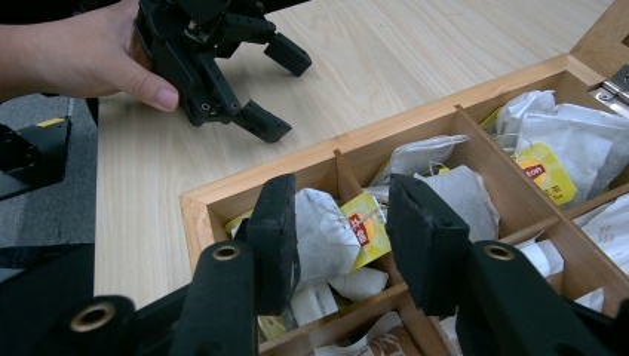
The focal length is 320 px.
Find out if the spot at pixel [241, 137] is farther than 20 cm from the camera Yep
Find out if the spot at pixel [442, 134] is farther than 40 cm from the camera Nope
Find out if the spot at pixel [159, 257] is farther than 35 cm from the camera Nope
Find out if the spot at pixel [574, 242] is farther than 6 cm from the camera Yep
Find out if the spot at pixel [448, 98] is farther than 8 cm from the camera Yep
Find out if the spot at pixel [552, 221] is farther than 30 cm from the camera Nope
